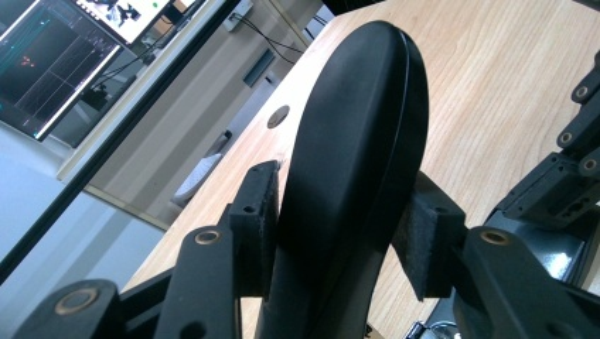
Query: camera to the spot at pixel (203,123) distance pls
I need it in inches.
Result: Depth: 58.6 in.
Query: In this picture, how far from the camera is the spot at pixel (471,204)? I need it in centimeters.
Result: 21.4 cm, roughly.
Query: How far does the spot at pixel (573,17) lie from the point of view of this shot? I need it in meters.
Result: 0.244 m, roughly.
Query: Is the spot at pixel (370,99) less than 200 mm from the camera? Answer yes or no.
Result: Yes.
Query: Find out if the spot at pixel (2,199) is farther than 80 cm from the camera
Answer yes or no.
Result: Yes.
